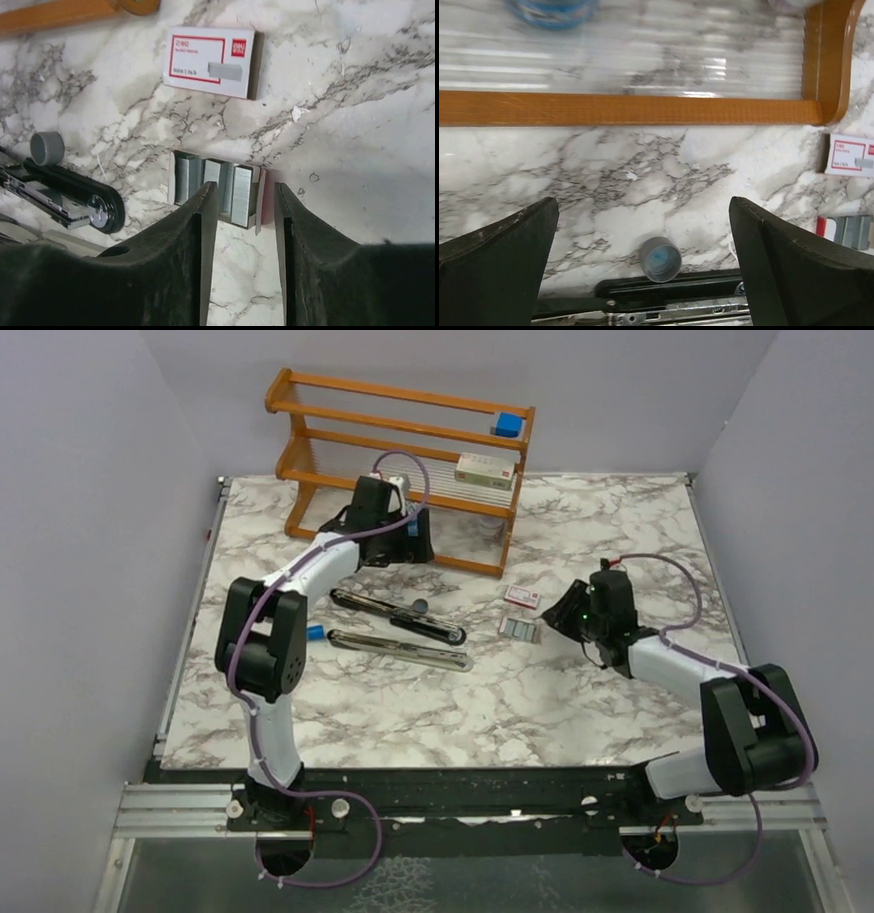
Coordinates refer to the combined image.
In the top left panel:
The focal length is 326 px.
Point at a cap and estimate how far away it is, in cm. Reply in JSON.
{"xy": [47, 146], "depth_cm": 30.1}
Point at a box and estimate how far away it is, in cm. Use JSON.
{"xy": [209, 60], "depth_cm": 19.9}
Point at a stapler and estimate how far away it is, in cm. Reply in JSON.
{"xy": [53, 187], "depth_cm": 30.0}
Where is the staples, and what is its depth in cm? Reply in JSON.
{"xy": [214, 169], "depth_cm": 20.5}
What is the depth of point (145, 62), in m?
0.243
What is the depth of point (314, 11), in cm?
17.2
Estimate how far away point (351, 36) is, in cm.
16.4
